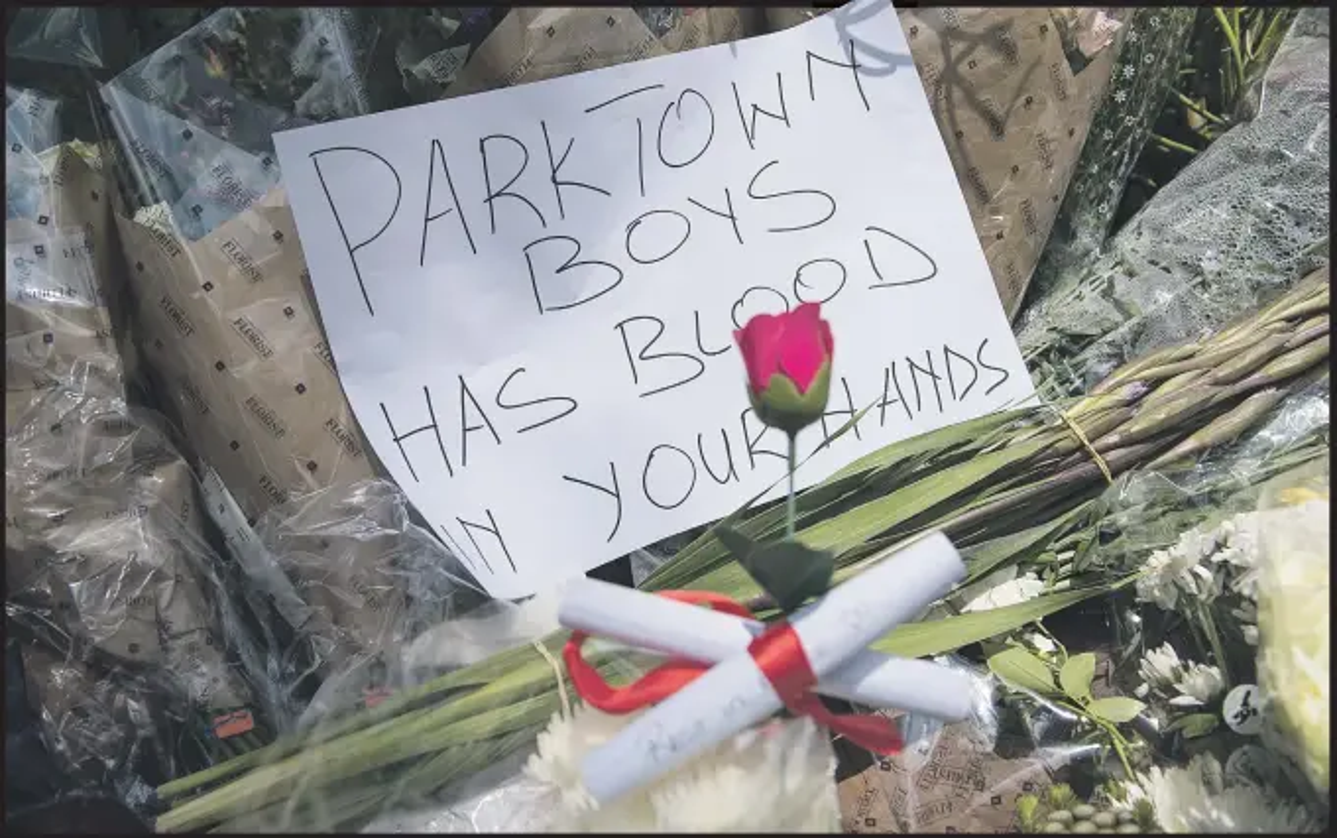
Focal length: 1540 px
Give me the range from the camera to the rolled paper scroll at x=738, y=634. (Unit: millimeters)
587 millimeters
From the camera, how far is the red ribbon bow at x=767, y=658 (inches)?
22.5 inches
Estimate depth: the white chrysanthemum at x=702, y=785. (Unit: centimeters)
55.9 centimeters
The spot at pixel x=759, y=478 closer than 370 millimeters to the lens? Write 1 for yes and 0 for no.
0
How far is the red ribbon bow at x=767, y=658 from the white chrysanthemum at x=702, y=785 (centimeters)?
5.2 centimeters
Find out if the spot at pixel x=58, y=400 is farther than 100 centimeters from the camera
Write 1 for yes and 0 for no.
0
